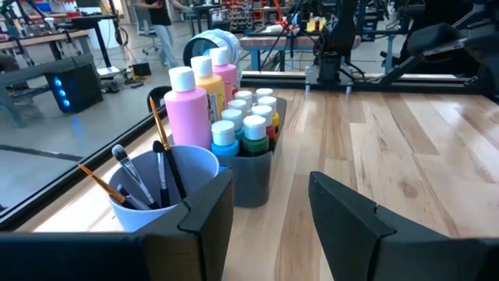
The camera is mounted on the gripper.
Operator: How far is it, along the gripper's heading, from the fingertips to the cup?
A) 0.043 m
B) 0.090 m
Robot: B)
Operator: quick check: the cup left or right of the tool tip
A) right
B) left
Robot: B)
